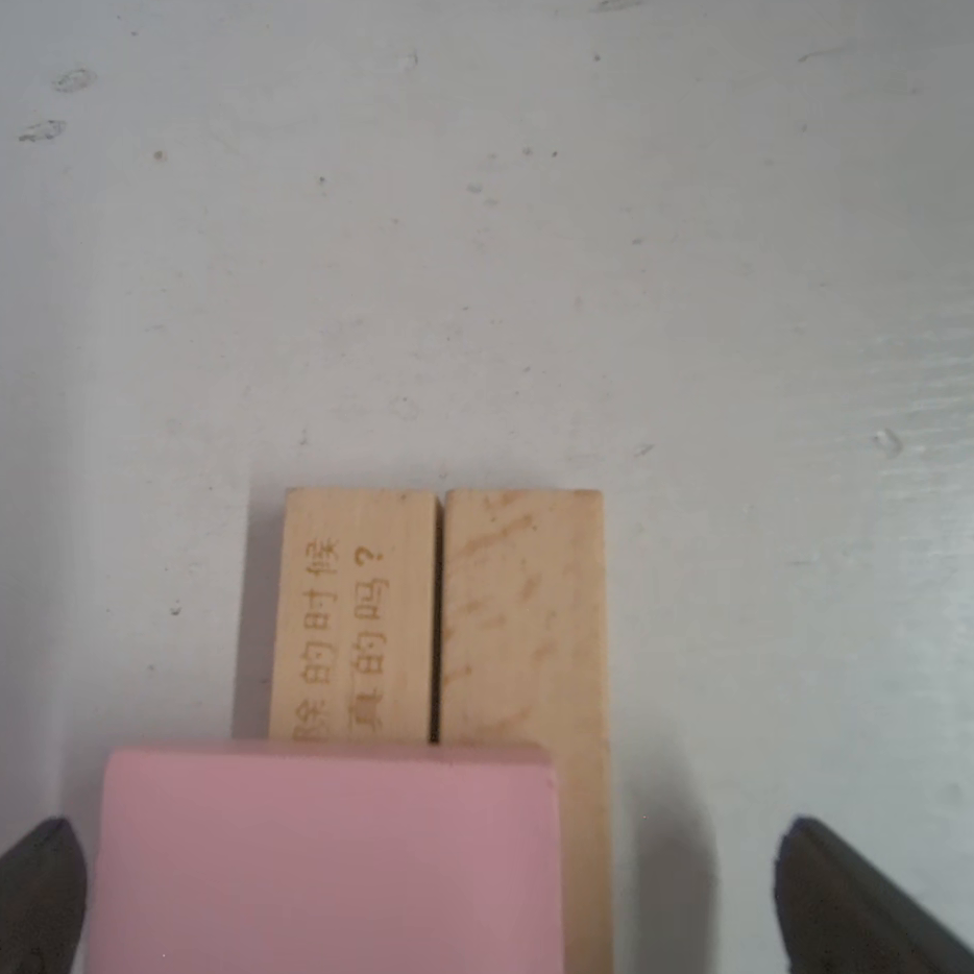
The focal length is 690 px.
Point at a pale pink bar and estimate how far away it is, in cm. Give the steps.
Location: (315, 883)
Edges: (93, 882), (560, 882)
Span in the image = 560 - 93 = 467 px
Physical span ≈ 5.9 cm
Distance = focal length · physical span / span in the image = 690 · 5.9 / 467 = 8.7 cm
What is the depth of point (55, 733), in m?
0.13
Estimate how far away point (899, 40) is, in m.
0.13
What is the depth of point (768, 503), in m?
0.12
